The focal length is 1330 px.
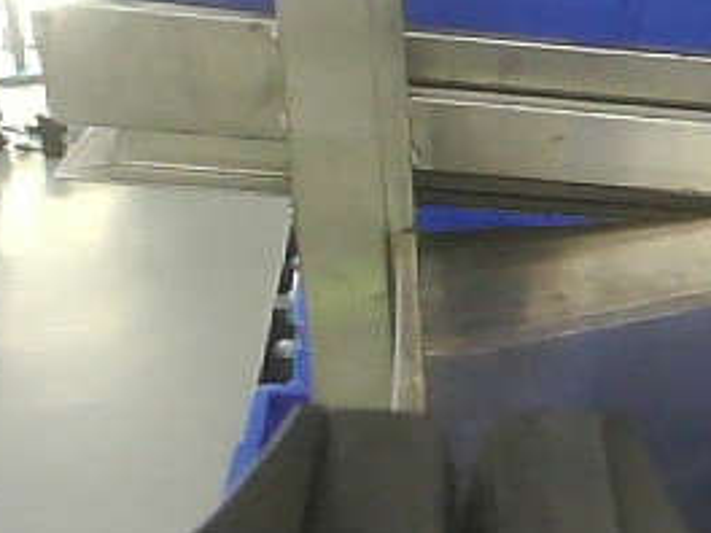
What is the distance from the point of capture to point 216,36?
69.3cm

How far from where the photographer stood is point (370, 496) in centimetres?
9.9

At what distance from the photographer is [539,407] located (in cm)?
49.2

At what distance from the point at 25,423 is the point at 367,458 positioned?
6.488 feet

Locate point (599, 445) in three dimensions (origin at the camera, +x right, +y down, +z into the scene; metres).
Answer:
(0.019, 0.014, 0.104)

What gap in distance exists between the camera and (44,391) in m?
2.112

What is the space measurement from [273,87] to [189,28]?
0.053 m

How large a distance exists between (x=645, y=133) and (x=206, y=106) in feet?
0.763

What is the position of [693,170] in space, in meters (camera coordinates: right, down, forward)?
(0.183, -0.052, 0.714)

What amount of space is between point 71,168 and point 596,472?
2.222ft

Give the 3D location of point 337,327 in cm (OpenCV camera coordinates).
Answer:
(-0.9, 3.1, 69.0)

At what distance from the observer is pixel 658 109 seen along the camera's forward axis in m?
0.722

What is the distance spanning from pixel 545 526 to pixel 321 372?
589 millimetres

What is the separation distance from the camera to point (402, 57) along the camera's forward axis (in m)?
0.661

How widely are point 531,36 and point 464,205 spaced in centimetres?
11.5

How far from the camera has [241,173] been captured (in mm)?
720

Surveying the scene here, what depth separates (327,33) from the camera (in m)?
0.646

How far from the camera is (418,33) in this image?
2.309ft
